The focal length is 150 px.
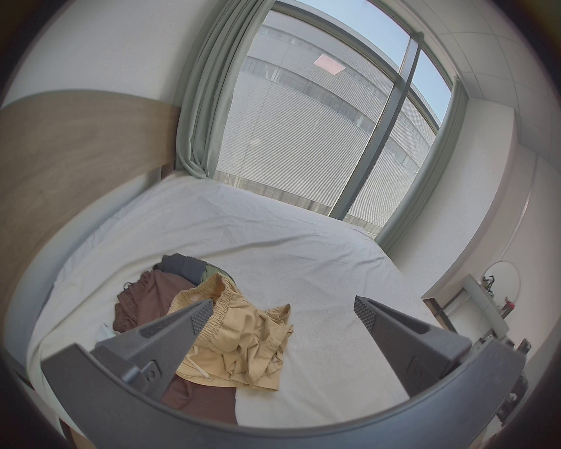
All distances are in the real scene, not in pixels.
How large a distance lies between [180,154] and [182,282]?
923 mm

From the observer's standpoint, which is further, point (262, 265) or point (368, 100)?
point (368, 100)

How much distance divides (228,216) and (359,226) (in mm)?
1513

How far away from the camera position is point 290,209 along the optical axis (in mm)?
1251

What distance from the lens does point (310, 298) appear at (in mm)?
541

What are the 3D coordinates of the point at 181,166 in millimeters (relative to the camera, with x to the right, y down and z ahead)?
(-723, -424, 951)

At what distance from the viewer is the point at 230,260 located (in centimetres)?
54.7

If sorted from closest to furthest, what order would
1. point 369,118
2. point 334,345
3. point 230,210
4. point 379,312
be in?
point 379,312 < point 334,345 < point 230,210 < point 369,118

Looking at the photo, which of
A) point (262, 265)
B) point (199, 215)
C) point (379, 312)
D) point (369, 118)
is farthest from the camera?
point (369, 118)

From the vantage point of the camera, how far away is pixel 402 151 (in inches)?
49.55

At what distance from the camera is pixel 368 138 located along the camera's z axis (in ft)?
4.14

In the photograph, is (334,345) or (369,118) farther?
(369,118)

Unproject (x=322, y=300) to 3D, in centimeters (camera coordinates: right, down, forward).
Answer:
(16.7, 30.1, 55.0)

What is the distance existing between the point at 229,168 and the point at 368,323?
1356mm

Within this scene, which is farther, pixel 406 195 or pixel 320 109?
pixel 406 195

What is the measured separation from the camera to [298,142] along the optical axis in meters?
1.20

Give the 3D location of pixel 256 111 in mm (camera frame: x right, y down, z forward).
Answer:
(-189, -887, 1012)

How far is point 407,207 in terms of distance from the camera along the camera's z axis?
1486mm

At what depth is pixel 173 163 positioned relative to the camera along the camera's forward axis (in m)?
0.93

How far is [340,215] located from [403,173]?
934 millimetres

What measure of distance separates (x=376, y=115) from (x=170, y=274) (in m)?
1.91

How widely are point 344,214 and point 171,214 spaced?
150.7 centimetres

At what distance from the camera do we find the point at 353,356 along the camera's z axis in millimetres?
376
